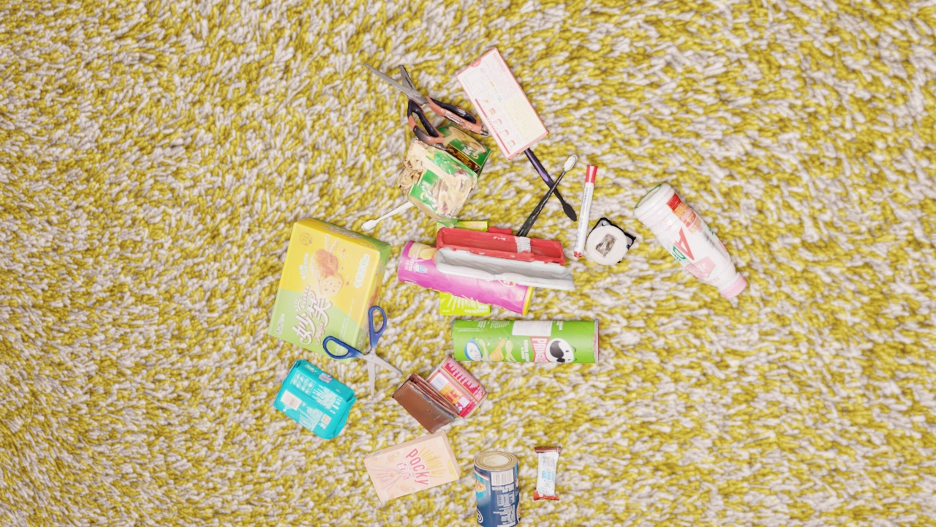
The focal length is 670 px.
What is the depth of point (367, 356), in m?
1.113
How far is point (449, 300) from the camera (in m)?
1.092
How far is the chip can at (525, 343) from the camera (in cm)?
108.0
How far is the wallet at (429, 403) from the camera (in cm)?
112.3
